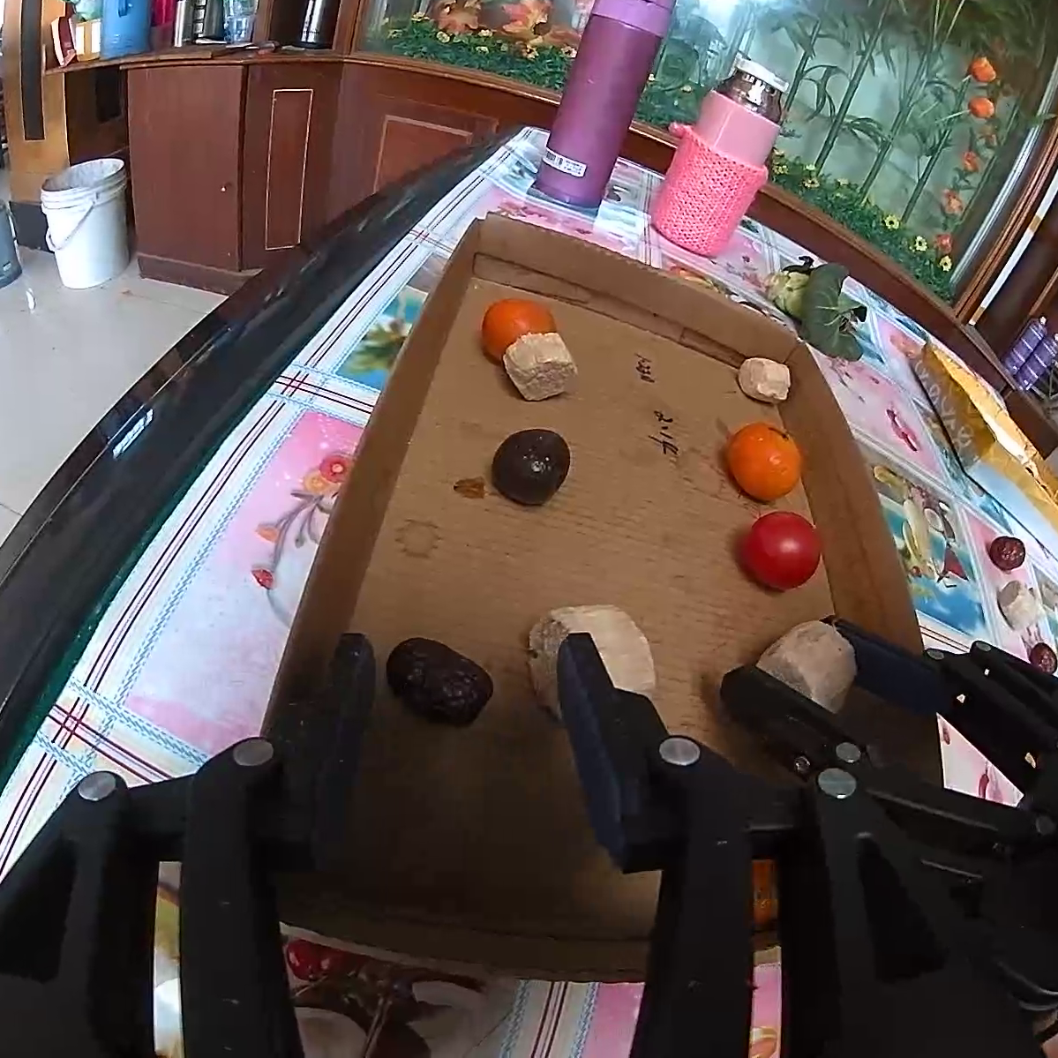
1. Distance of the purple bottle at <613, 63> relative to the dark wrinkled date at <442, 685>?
About 17.6 inches
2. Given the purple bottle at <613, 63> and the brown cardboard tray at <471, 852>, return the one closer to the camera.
The brown cardboard tray
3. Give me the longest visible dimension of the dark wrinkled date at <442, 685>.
About 1.1 inches
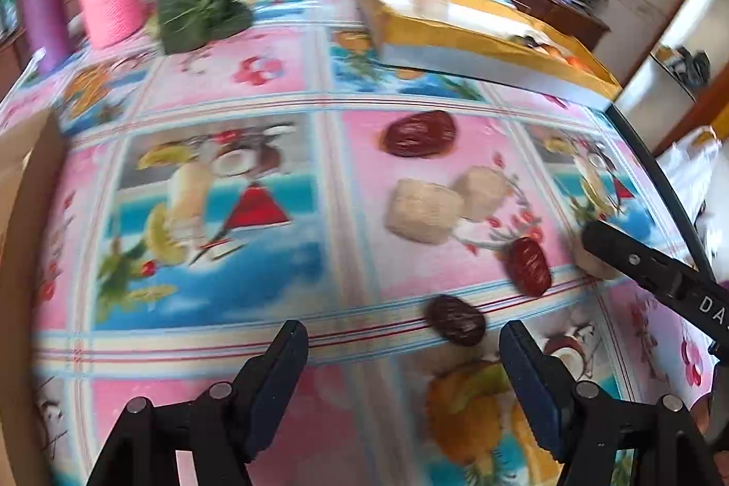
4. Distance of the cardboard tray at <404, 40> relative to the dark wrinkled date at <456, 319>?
About 8.0 inches
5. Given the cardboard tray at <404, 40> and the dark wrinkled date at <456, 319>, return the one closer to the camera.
The dark wrinkled date
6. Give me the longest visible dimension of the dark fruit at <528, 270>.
About 1.3 inches
